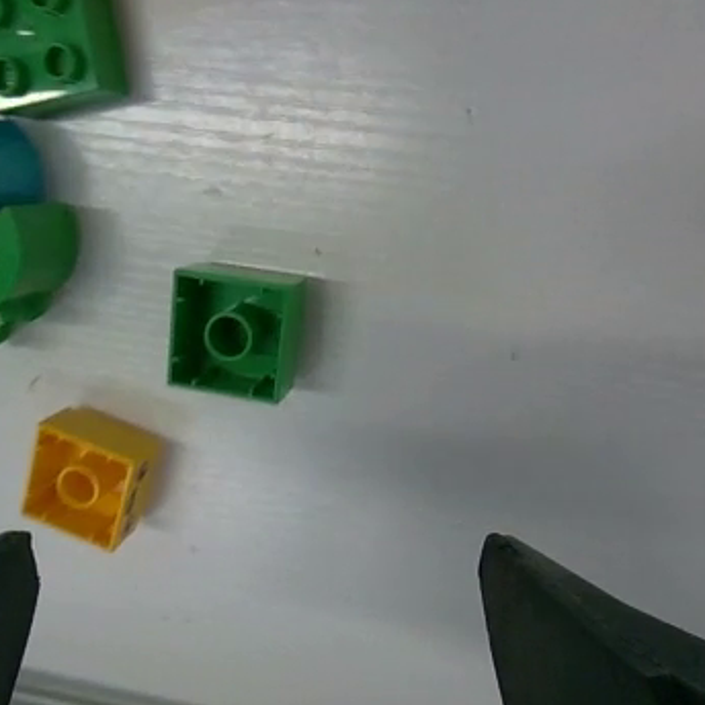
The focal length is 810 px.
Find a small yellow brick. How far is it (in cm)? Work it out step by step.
Position in the image: (93, 460)
Opposite edges: (67, 531), (113, 419)
Size in pixels = sqrt((113 - 67)^2 + (531 - 419)^2) = 121 px
True size ≈ 3.6 cm
Distance = focal length * true size / size in pixels = 810 * 3.6 / 121 = 24.1 cm
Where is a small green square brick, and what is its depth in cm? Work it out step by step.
Position in the image: (234, 345)
Opposite edges: (172, 324), (298, 340)
Size in pixels = sqrt((298 - 172)^2 + (340 - 324)^2) = 127 px
True size ≈ 3.4 cm
Distance = focal length * true size / size in pixels = 810 * 3.4 / 127 = 21.7 cm
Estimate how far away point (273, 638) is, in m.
0.263
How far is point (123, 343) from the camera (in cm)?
24.2
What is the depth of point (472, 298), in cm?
21.4
